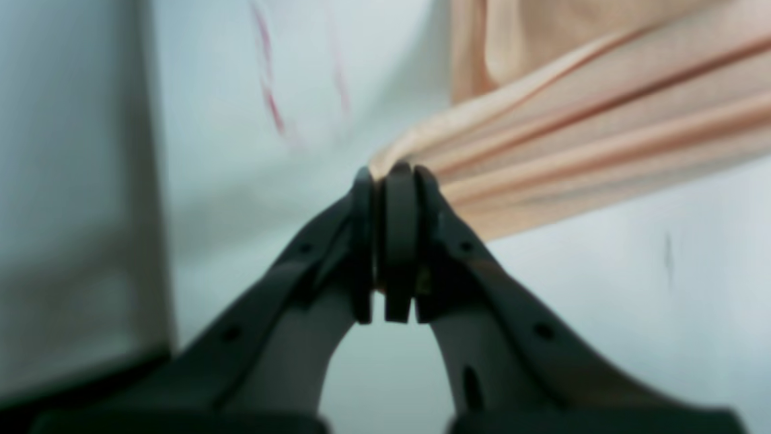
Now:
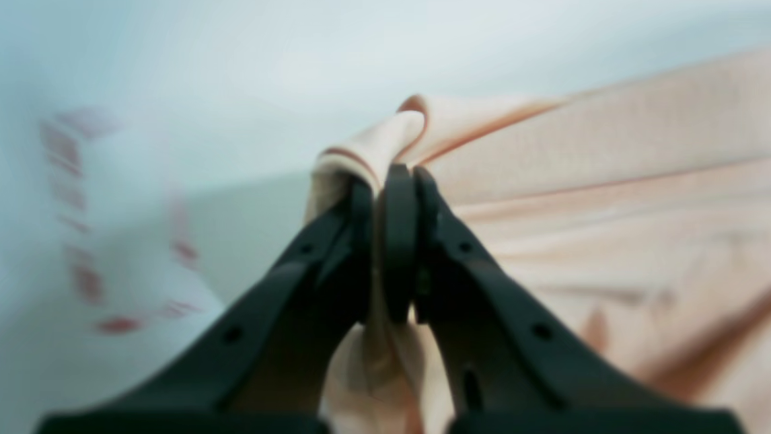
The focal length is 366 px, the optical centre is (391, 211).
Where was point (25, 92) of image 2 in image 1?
out of view
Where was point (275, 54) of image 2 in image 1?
out of view
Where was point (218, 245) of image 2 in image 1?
[347, 56]
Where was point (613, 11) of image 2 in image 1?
out of view
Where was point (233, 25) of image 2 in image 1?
out of view
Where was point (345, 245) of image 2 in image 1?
on the gripper
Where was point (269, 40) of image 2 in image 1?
out of view
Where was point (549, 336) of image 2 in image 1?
on the gripper
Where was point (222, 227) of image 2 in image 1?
[350, 40]
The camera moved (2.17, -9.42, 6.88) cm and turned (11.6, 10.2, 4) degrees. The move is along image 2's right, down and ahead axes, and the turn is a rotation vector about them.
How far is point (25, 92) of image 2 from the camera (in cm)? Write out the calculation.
In image 1: out of view, so can't triangulate
Depth by eye ≈ 30.9 cm
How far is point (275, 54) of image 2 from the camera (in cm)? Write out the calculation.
In image 1: out of view, so can't triangulate
Depth by eye ≈ 29.9 cm
